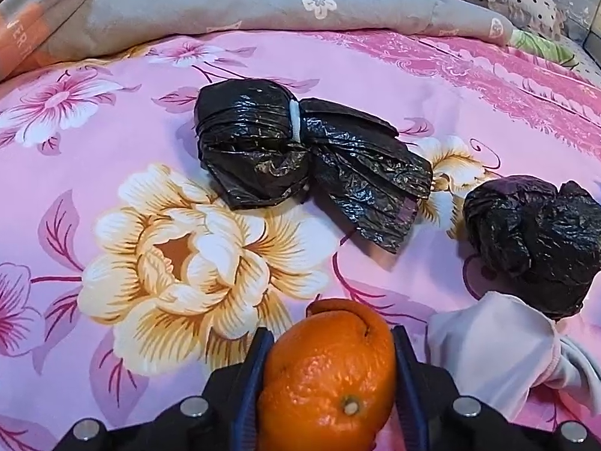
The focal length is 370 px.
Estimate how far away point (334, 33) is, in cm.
37.1
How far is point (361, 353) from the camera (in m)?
0.096
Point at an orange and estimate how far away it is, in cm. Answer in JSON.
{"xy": [325, 402], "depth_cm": 8.6}
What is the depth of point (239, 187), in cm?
16.4
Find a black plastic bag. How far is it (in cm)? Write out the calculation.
Position in the image: (348, 152)
Endpoints: (195, 128), (428, 193)
Size in the image = sqrt((428 - 195)**2 + (193 - 128)**2) = 242 px
Physical size ~ 11.6 cm
Distance = focal length * physical size / size in the image = 370 * 11.6 / 242 = 17.7 cm
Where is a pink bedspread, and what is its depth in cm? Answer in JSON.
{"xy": [48, 266], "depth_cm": 11.3}
